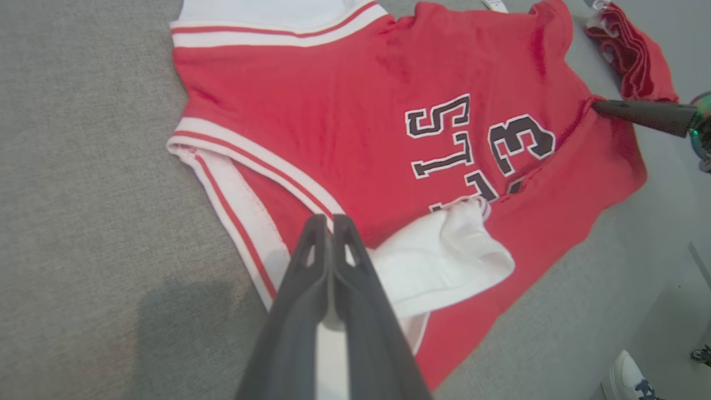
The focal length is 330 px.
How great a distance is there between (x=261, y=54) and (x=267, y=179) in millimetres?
78

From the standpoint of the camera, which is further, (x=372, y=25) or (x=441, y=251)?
(x=372, y=25)

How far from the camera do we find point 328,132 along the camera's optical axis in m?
0.195

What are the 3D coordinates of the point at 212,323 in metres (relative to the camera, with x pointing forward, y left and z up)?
(0.142, 0.064, -0.055)

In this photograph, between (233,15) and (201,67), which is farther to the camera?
(233,15)

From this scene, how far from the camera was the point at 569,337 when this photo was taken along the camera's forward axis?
10.29 inches

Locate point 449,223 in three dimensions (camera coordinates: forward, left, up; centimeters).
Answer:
(16.5, -4.6, -1.1)

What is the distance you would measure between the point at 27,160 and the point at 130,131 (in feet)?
0.142

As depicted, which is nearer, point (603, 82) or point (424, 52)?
point (424, 52)

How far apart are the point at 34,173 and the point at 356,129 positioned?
0.162 m

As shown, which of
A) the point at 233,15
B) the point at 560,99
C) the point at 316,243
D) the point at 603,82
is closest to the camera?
the point at 316,243

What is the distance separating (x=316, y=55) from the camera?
209 millimetres

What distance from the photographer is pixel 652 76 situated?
405mm

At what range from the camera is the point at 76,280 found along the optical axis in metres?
0.125

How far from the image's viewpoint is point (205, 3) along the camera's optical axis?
18.8cm

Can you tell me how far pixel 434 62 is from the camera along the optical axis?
24.4 centimetres

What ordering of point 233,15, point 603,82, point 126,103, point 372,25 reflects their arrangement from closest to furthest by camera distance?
1. point 126,103
2. point 233,15
3. point 372,25
4. point 603,82

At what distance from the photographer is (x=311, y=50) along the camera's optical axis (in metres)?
0.209

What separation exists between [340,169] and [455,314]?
10.9 cm

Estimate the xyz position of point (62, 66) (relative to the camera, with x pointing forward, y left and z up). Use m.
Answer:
(0.148, 0.145, 0.066)

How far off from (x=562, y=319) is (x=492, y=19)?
267 millimetres

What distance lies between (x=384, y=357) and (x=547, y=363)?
0.243 meters

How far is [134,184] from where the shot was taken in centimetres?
14.5
